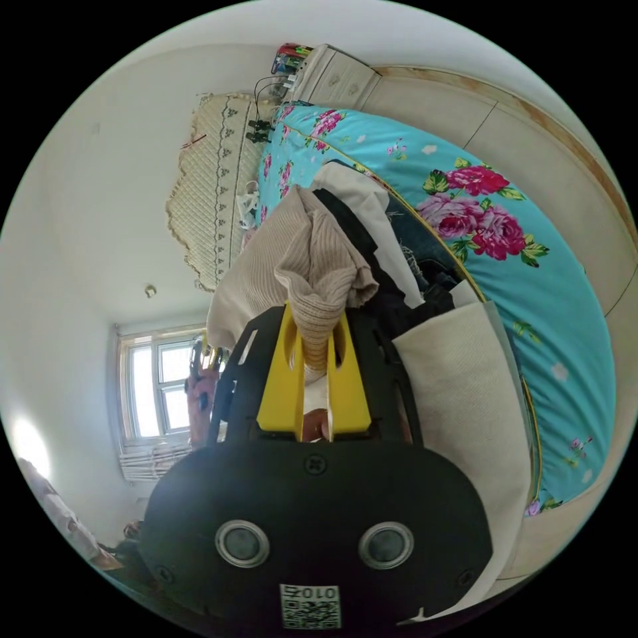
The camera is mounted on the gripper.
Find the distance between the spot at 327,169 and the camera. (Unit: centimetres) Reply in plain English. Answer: The distance from the camera to the spot at 327,169 is 32cm.
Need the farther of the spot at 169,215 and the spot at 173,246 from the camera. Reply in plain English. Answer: Comparing the spot at 169,215 with the spot at 173,246, the object at greater depth is the spot at 173,246.
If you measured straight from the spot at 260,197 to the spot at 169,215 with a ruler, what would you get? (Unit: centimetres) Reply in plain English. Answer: From the spot at 260,197 to the spot at 169,215 it is 99cm.
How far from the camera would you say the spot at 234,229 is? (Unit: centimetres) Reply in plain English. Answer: The camera sees the spot at 234,229 at a depth of 189cm.
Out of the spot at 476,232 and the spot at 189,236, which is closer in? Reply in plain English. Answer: Depth-wise, of the spot at 476,232 and the spot at 189,236, the nearer is the spot at 476,232.
